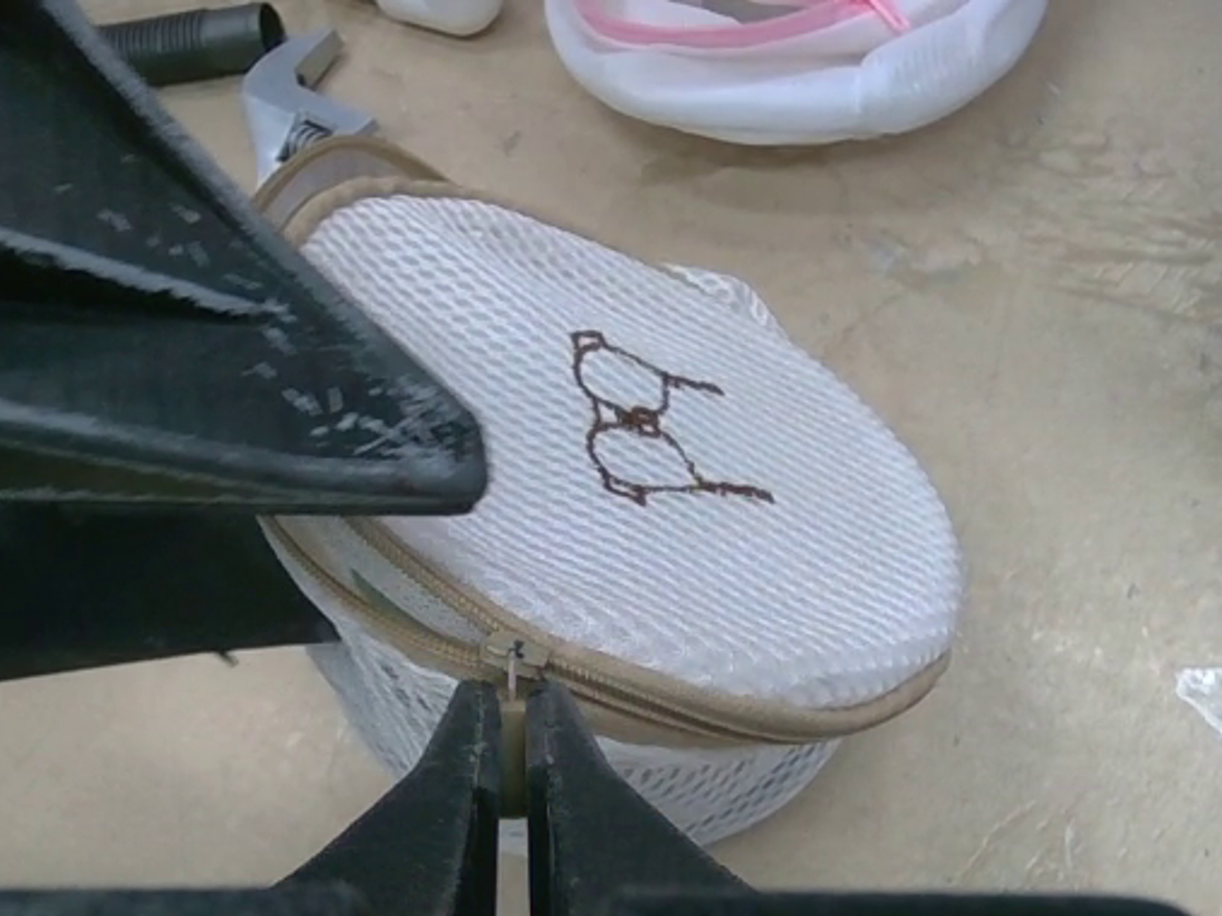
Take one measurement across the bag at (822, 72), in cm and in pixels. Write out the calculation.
Real span ~ 13.2 cm
Edge pixels: (572, 72), (1003, 72)
Span in the image = 1003 - 572 = 431 px
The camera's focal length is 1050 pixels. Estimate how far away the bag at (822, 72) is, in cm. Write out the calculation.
Depth = focal length * real span / span in the image = 1050 * 13.2 / 431 = 32.2 cm
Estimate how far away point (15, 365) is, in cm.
11.2
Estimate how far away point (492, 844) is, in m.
0.087
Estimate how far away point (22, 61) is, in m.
0.122
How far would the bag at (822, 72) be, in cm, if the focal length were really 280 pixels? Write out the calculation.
Depth = focal length * real span / span in the image = 280 * 13.2 / 431 = 8.6 cm
